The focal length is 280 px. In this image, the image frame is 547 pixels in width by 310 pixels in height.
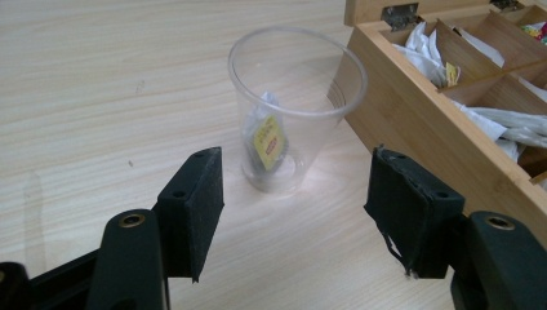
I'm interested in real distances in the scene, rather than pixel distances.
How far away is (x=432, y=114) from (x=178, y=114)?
0.19m

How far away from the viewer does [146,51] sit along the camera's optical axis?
0.908 feet

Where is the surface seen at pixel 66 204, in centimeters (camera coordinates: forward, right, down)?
(18.0, -13.5, 3.2)

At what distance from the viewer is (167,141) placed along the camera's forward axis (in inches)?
8.60

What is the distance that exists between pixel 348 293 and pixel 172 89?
21.4 cm

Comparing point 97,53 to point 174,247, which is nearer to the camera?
point 174,247

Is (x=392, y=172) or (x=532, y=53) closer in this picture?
(x=392, y=172)

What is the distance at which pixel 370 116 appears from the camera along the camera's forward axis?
22.4 cm

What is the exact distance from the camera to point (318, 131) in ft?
0.44

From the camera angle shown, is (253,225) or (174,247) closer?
(174,247)

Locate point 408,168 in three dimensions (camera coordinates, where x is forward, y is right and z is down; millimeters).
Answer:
(85, 41, 4)

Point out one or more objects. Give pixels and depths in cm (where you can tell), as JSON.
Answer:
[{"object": "clear plastic cup", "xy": [290, 116]}, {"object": "teabag", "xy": [268, 138], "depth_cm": 14.4}]

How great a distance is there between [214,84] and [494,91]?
228 mm

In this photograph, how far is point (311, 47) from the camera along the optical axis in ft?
0.54

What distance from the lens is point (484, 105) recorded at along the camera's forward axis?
0.708 feet

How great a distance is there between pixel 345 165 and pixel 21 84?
10.94 inches

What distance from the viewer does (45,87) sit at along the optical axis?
0.769 feet

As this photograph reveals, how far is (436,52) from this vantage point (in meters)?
0.21
